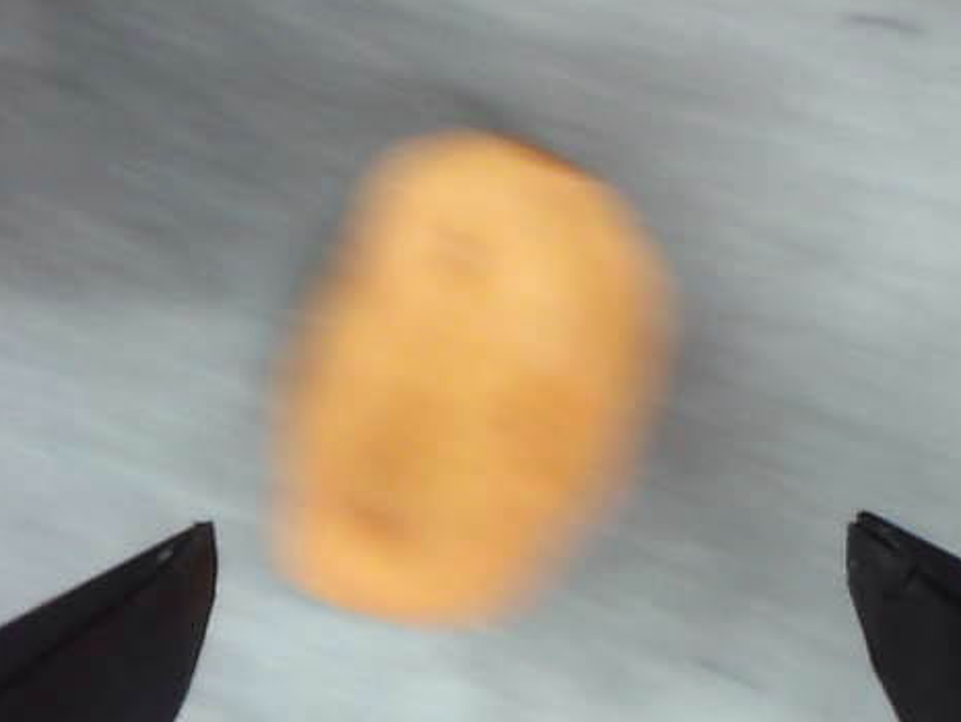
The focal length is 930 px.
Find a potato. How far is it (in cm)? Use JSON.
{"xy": [471, 370], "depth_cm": 16.3}
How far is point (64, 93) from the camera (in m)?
0.209
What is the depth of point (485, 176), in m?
0.160
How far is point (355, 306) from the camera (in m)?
0.167
